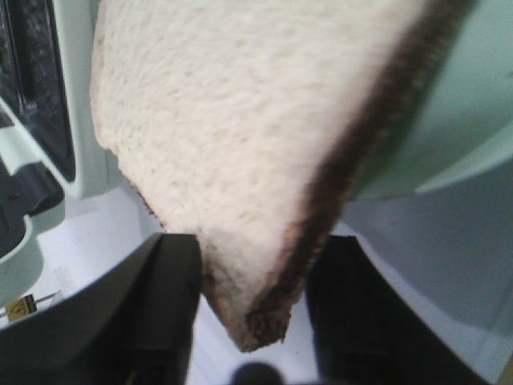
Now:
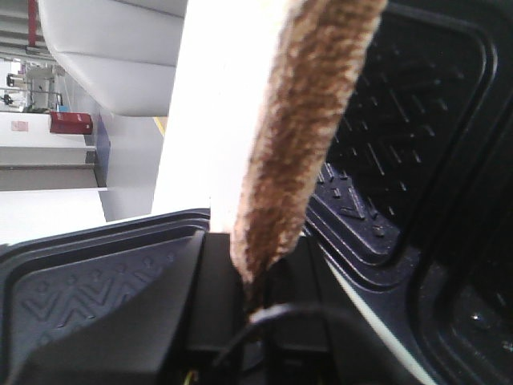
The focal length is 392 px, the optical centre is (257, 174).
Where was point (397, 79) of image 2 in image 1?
out of view
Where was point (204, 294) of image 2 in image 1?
on the gripper
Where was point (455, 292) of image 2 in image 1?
[26, 86]
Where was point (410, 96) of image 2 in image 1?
out of view
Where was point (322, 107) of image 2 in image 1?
moved
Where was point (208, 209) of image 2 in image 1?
out of view
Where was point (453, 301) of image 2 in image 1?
[28, 92]
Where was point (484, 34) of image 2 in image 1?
out of view
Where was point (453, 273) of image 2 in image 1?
[23, 77]
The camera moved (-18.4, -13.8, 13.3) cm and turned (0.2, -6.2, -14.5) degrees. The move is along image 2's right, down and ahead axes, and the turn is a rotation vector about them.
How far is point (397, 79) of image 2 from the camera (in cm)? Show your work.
In image 1: out of view, so can't triangulate
Estimated depth ≈ 17.2 cm
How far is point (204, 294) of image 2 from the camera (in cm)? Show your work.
In image 1: it moves with the camera, so can't triangulate
Estimated depth ≈ 8.7 cm
